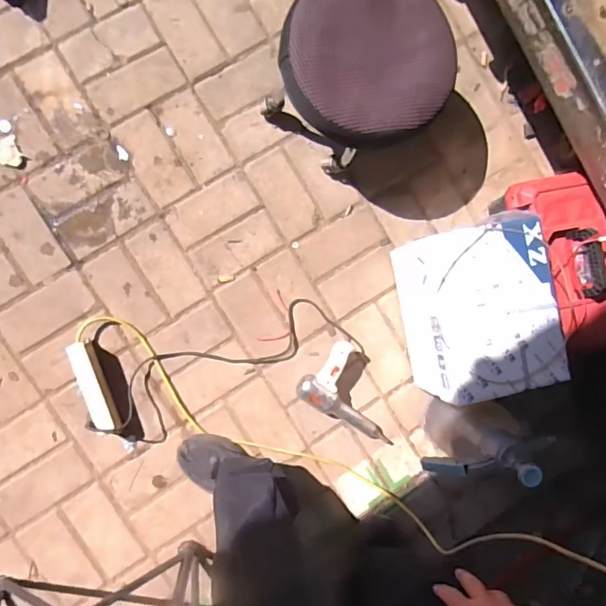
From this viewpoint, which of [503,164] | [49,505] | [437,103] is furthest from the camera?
[503,164]

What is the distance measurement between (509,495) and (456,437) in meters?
0.299

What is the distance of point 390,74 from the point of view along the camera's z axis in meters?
0.869

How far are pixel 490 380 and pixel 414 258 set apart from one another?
0.258 metres

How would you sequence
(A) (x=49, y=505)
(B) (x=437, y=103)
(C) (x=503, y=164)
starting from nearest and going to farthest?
(B) (x=437, y=103)
(A) (x=49, y=505)
(C) (x=503, y=164)

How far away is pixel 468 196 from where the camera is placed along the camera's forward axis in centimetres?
110.6

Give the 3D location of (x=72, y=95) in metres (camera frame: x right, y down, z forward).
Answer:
(-0.464, -0.418, 1.002)

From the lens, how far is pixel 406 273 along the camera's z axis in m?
0.980

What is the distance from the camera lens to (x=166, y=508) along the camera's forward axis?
1.031 meters

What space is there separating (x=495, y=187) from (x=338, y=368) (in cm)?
54.2

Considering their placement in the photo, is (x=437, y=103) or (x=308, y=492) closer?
(x=437, y=103)

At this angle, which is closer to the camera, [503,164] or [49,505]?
[49,505]

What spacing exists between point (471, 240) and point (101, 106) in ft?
2.551

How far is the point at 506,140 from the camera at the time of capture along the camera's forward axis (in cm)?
111.4

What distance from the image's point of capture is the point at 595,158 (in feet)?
2.935

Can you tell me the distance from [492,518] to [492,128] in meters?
0.888

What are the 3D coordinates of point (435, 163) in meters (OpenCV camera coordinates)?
(0.294, -0.310, 1.089)

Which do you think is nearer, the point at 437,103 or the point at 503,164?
the point at 437,103

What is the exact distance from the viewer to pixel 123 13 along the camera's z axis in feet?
3.343

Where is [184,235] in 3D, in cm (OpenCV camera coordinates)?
(-24.6, -14.2, 103.0)

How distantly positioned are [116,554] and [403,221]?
93.0cm

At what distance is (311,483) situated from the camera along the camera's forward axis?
43.27 inches

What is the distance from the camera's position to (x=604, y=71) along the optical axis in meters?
0.815
